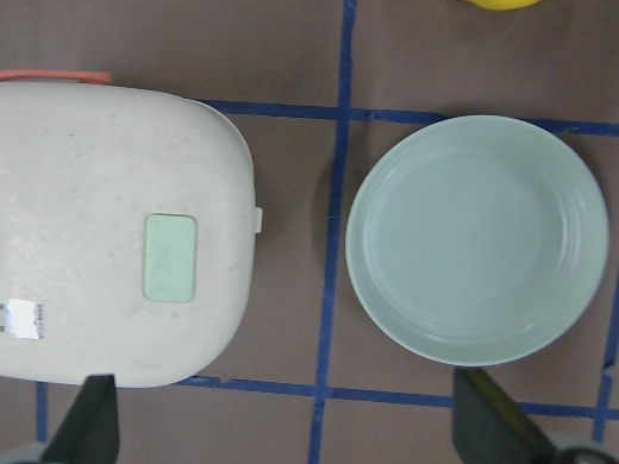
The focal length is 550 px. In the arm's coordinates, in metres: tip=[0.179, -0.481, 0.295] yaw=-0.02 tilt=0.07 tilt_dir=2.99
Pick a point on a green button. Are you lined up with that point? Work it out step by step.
Green button: at (170, 233)
Where the gripper would land: (280, 223)
Gap right in the image ≈ -0.055 m
Gap up in the image ≈ 0.024 m
Image right, in the arm's axes = (cos(yaw), sin(yaw)) = (cos(-0.02), sin(-0.02)) = (1.000, -0.020)
Image up, in the arm's axes = (-sin(yaw), cos(yaw)) = (0.020, 1.000)
Move = gap right × image right + gap up × image up = -0.055 × (1.000, -0.020) + 0.024 × (0.020, 1.000) = (-0.055, 0.025) m
New position = tip + move = (0.179, -0.481) + (-0.055, 0.025) = (0.124, -0.456) m
Length of the move = √((-0.055)² + 0.025²) = 0.060 m
Lined up (within 0.02 m)? 0.060 ≥ 0.02, so no
